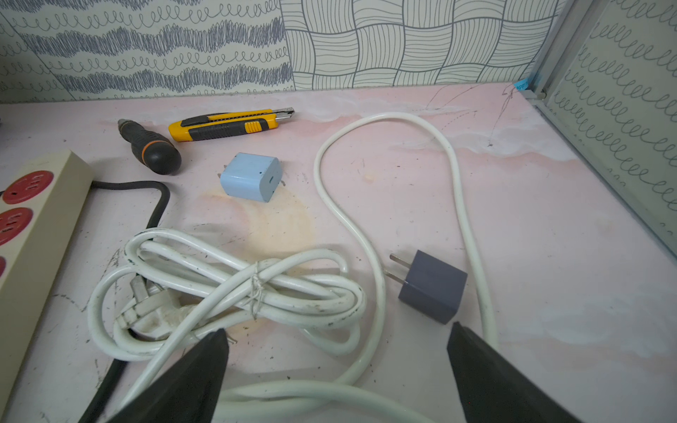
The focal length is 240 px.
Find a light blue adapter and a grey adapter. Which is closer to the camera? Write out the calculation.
Light blue adapter: pixel (250, 176), depth ≈ 22.1 cm
Grey adapter: pixel (432, 291), depth ≈ 14.7 cm
Compare the depths: 14.7 < 22.1
Answer: grey adapter
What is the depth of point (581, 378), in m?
0.14
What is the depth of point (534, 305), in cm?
16.4
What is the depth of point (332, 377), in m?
0.14
